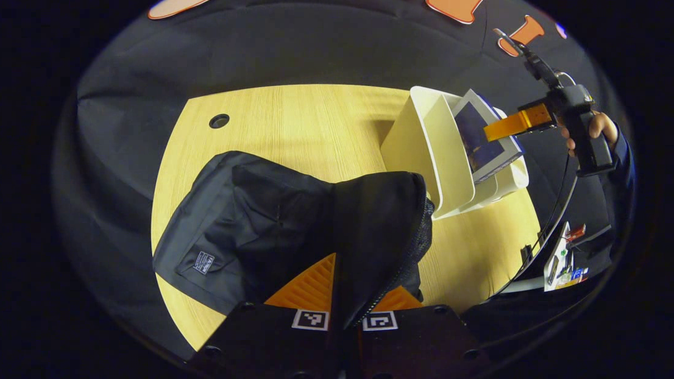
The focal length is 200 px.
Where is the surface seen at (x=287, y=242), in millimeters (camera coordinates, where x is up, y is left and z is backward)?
(-92, 74, -278)

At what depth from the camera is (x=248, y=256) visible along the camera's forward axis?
25.2 cm

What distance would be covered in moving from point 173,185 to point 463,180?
60.8 centimetres

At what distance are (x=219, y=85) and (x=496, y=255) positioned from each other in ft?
3.169

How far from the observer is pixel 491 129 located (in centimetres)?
24.3

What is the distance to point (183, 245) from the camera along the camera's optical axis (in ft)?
0.750

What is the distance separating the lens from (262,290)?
0.759ft

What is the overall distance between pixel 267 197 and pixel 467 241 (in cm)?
45.9

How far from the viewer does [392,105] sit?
0.525m

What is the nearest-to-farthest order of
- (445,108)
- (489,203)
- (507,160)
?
(507,160) < (445,108) < (489,203)

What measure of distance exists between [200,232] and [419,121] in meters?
0.411

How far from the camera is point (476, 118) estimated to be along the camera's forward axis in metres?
0.278

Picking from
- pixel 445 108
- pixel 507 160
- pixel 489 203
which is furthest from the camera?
pixel 489 203

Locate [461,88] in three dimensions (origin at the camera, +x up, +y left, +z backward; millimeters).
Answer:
(387, -419, -475)

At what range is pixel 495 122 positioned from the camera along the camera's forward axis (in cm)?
23.2

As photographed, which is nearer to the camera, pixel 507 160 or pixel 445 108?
pixel 507 160

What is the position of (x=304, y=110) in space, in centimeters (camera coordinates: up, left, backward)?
(23.4, 8.7, -46.8)

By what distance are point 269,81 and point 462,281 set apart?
2.595 ft

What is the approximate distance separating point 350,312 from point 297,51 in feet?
1.790

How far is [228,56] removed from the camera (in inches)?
12.29

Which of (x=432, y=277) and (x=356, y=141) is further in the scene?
(x=356, y=141)

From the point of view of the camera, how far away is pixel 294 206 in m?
0.298
